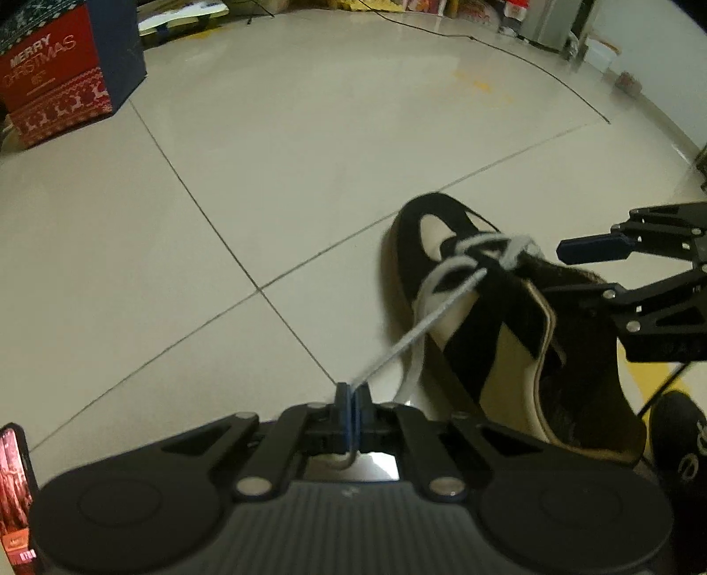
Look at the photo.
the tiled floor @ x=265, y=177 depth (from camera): 30 centimeters
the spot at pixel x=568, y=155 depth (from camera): 44 centimeters
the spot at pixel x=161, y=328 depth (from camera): 21 centimeters
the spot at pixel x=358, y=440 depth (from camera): 10 centimeters
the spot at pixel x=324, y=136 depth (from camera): 34 centimeters
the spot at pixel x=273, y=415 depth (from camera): 19 centimeters
